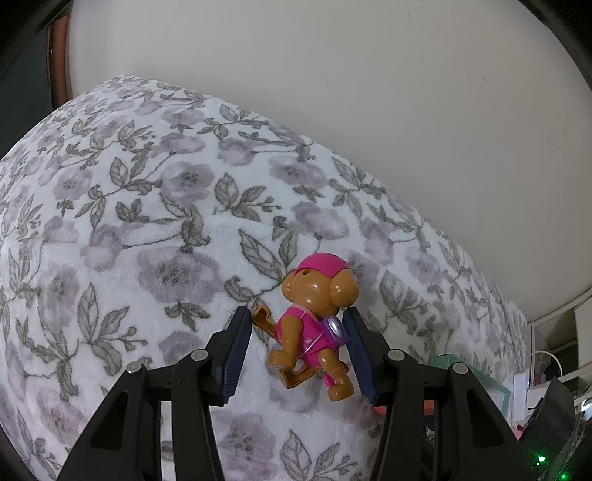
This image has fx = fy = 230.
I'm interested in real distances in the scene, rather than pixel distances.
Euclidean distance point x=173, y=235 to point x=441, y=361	0.302 m
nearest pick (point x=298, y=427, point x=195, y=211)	point x=298, y=427
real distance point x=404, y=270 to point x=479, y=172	0.213 m
